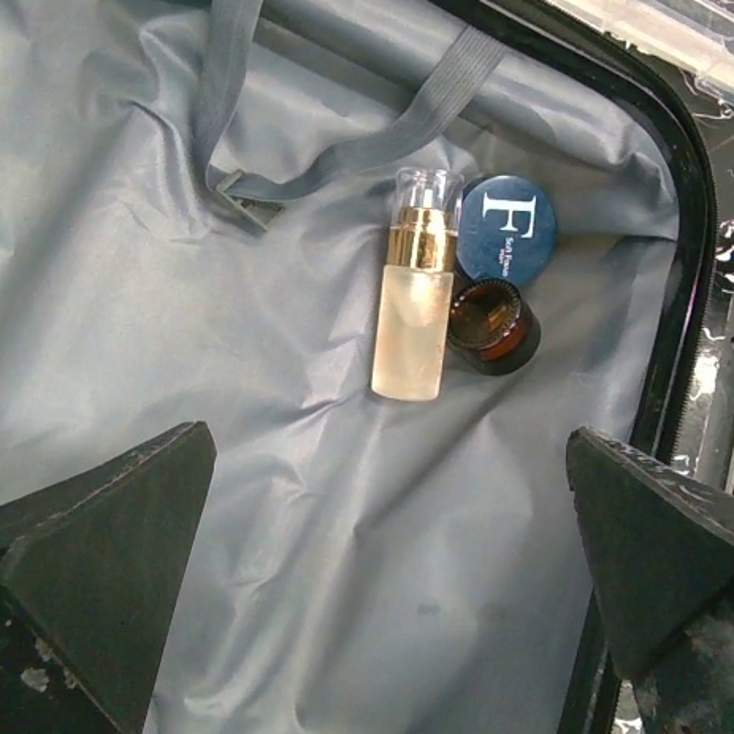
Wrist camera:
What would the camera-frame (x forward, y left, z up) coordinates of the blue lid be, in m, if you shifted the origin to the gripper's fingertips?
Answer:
(0.195, -0.066, 0.095)
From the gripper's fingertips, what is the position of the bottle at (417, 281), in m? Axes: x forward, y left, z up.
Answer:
(0.168, -0.014, 0.059)
